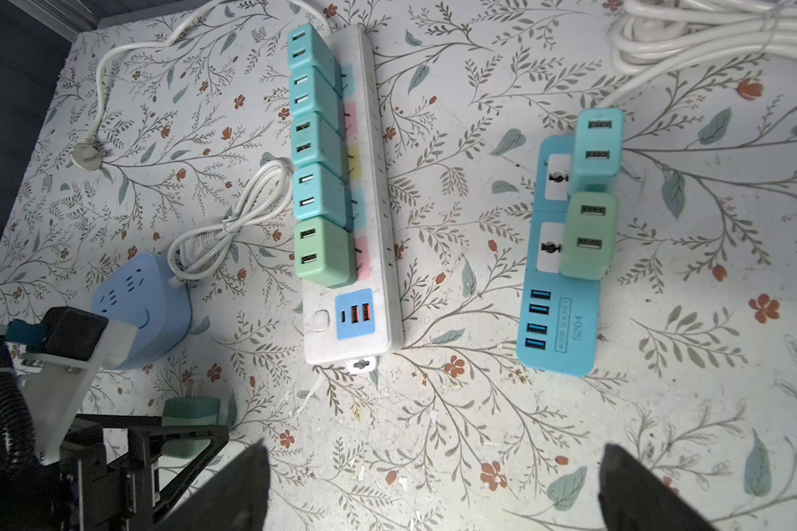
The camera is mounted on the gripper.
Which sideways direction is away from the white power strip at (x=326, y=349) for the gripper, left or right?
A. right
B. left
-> A
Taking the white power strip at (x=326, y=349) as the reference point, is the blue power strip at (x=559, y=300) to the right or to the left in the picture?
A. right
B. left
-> A
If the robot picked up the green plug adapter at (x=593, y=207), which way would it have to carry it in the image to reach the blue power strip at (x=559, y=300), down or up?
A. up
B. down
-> B
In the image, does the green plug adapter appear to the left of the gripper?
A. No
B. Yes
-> A
